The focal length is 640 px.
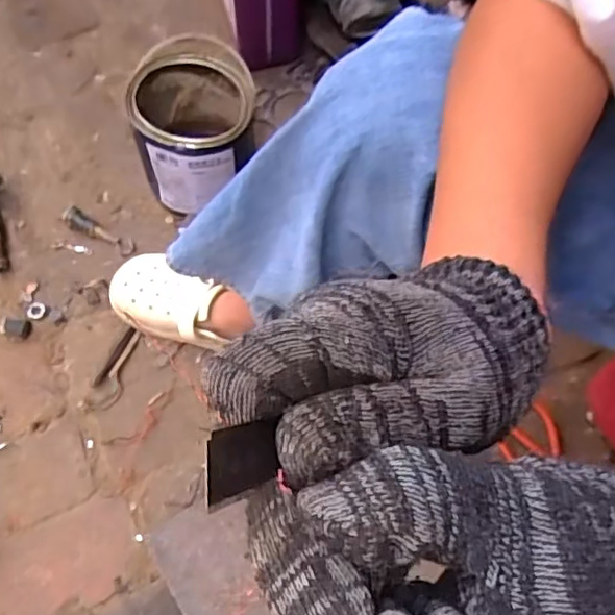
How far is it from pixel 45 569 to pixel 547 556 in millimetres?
690

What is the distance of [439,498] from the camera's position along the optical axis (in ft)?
0.51

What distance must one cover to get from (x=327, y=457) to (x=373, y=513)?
0.062 feet

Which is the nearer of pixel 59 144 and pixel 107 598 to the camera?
pixel 107 598

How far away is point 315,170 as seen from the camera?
1.421 ft

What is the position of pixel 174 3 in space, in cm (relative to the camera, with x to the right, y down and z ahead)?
(-21.6, -47.7, 105.0)

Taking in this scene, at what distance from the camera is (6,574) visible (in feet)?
2.25

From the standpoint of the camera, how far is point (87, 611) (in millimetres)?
674

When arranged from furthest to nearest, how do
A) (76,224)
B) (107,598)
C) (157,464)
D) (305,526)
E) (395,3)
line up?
(395,3) → (76,224) → (157,464) → (107,598) → (305,526)

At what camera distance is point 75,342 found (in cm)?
81.0

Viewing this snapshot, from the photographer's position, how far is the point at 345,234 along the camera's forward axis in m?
0.47

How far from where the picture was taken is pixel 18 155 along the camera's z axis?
91.5 centimetres

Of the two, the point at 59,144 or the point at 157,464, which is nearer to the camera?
the point at 157,464

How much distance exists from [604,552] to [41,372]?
0.76m

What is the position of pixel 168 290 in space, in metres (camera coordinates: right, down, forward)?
(-0.170, -0.019, 0.767)

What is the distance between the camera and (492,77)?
0.31m

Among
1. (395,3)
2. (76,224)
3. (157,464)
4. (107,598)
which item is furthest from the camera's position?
(395,3)

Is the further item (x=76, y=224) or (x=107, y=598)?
(x=76, y=224)

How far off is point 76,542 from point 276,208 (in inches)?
18.36

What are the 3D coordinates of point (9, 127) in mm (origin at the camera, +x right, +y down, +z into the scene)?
(-443, -263, 938)

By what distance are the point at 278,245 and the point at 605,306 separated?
249 mm

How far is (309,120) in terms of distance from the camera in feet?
1.39

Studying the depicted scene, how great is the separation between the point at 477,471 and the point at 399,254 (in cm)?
30.4
